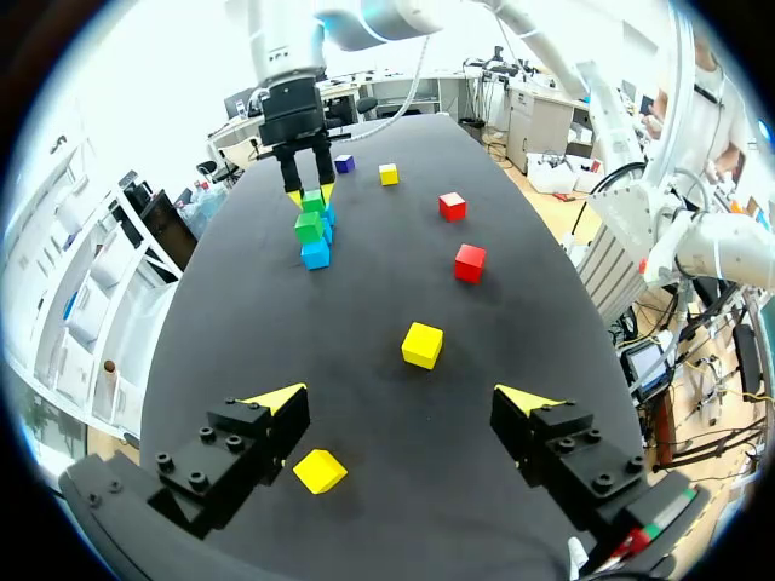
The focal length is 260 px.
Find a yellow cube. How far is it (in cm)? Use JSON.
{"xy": [420, 347], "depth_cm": 22.7}
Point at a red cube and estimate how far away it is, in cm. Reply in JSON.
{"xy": [469, 260], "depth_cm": 28.0}
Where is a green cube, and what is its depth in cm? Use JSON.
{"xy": [308, 223], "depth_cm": 30.6}
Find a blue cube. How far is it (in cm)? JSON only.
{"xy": [316, 253], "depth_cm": 31.8}
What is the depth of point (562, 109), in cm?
126.1
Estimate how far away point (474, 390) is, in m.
0.226
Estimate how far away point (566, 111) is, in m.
1.273
